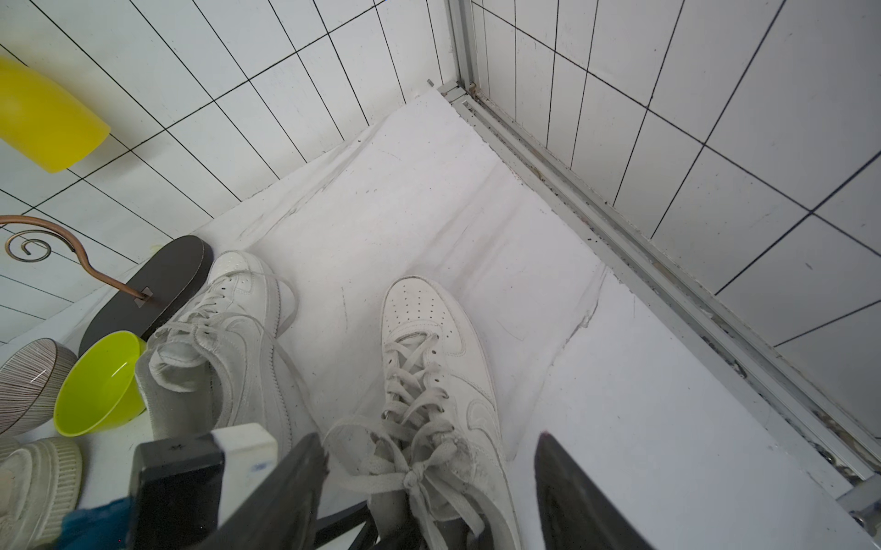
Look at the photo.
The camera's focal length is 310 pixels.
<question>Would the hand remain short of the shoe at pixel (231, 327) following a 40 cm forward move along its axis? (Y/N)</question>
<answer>N</answer>
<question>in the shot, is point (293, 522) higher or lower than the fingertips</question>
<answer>lower</answer>
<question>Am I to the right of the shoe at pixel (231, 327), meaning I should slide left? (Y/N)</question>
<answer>Y</answer>
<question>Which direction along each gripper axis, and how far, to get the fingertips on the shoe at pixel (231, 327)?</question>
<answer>left 21.3 cm; down 10.5 cm; forward 20.7 cm</answer>
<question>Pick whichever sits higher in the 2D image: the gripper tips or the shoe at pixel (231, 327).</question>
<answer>the shoe at pixel (231, 327)</answer>
